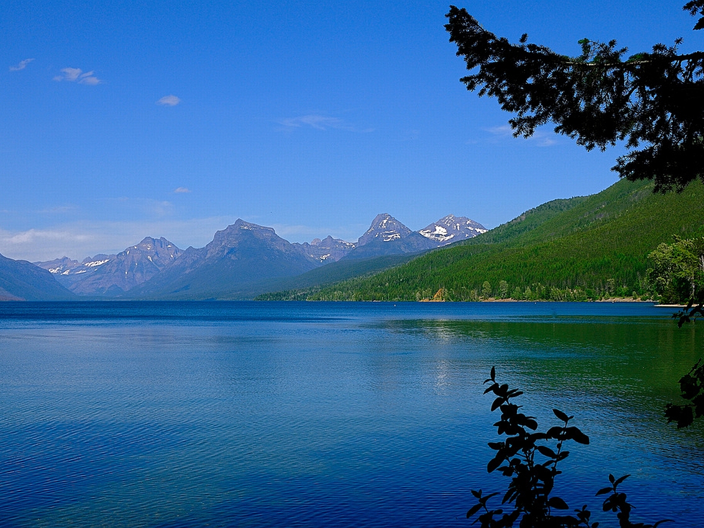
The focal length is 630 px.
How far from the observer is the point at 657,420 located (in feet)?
94.0

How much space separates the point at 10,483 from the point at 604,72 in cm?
2032

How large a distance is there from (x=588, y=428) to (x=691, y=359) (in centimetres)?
3025

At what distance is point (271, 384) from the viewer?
43287 mm

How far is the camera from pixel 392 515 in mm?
17168

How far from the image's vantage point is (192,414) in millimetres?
32102

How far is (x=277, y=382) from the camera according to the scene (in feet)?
145

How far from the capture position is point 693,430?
86.7 ft

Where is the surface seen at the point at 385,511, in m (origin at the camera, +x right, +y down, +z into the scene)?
(0.93, 6.88, 17.46)

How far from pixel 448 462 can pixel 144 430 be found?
1401cm

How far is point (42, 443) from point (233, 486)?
10202 millimetres

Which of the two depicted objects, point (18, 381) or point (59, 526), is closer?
point (59, 526)

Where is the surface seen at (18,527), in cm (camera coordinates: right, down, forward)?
(-859, 678, 1608)

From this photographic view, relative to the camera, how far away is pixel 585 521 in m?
8.13

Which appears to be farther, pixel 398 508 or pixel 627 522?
pixel 398 508

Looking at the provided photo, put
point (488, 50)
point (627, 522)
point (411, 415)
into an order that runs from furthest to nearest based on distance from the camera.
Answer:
point (411, 415), point (488, 50), point (627, 522)

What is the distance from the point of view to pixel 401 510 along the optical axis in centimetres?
1750

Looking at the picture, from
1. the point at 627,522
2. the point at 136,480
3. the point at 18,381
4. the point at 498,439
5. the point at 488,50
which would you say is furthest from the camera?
the point at 18,381

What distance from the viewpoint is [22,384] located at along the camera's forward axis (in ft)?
139

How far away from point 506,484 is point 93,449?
15.5m

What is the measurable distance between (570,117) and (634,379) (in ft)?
117

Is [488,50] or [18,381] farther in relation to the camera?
[18,381]

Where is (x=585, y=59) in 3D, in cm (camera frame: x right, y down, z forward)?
(394, -346, 1067)
